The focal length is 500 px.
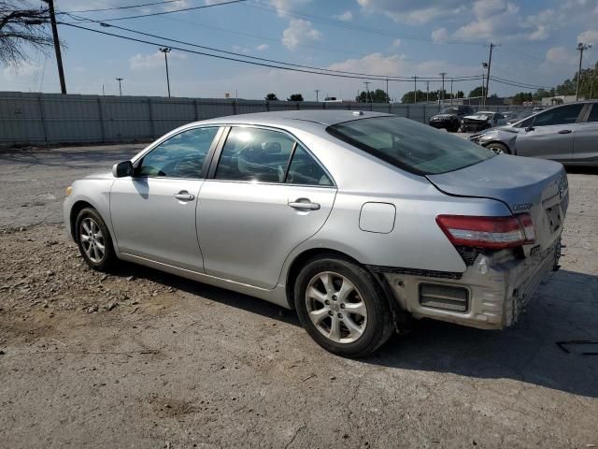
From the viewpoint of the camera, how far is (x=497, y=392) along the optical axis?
288 cm

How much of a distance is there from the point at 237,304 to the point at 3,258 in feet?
10.3

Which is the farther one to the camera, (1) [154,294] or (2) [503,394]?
(1) [154,294]

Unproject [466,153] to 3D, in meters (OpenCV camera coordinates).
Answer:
(1.26, -0.53, 3.72)

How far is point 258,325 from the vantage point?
389 centimetres

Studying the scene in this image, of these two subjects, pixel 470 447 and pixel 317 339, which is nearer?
pixel 470 447

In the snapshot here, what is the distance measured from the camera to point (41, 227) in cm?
713

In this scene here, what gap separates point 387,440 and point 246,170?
6.95 ft

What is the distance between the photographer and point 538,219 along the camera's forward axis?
9.63 ft

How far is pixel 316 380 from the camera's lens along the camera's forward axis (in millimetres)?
3072

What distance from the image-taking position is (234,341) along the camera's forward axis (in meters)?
3.63

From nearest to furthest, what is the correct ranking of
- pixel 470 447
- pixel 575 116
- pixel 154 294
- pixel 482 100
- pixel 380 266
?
pixel 470 447
pixel 380 266
pixel 154 294
pixel 575 116
pixel 482 100

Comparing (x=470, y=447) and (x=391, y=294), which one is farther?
(x=391, y=294)

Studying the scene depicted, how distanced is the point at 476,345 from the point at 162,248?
2.64m

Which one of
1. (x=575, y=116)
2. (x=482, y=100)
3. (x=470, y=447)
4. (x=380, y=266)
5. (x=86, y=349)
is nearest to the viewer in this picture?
(x=470, y=447)

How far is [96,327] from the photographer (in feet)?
12.9

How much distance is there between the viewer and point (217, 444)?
2535mm

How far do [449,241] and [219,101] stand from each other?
32.1m

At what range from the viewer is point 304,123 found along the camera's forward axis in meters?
3.62

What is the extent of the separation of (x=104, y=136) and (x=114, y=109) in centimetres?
169

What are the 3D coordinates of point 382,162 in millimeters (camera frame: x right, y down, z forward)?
(529, -393, 3135)

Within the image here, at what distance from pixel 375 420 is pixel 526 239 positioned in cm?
130

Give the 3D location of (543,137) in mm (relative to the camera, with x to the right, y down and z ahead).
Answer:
(5307, -1898, 10773)
